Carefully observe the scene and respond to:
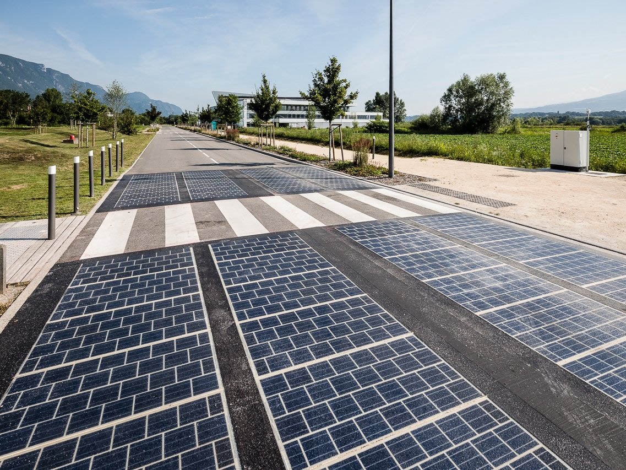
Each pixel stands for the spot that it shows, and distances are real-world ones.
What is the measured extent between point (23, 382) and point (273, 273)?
313 centimetres

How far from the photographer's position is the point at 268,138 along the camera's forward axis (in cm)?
4491

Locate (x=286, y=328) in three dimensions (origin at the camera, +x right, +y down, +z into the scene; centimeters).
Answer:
(-29, 101, 418)

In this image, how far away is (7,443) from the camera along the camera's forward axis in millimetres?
2678

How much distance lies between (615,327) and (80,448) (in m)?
5.10

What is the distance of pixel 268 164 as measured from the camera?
2027 centimetres

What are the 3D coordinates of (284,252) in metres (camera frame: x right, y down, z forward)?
(-0.48, 0.30, 6.57)

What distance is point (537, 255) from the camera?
6.39 meters

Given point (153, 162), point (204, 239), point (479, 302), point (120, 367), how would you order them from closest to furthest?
point (120, 367)
point (479, 302)
point (204, 239)
point (153, 162)

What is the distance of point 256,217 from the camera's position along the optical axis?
8.94m

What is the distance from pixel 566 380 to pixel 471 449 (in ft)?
4.43

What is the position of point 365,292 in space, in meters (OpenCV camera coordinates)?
(0.69, 0.75, 5.08)

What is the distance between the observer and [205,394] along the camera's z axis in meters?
3.17

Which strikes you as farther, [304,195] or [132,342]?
[304,195]

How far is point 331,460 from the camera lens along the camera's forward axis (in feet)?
8.37

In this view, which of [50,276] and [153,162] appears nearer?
[50,276]

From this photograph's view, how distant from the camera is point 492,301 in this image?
479 centimetres

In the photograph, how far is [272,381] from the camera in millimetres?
3342

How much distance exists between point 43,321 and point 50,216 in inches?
139

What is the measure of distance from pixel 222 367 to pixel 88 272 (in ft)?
10.9

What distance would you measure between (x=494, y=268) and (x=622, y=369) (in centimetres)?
249

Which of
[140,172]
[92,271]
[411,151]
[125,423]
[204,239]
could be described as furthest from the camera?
[411,151]

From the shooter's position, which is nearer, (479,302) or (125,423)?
(125,423)
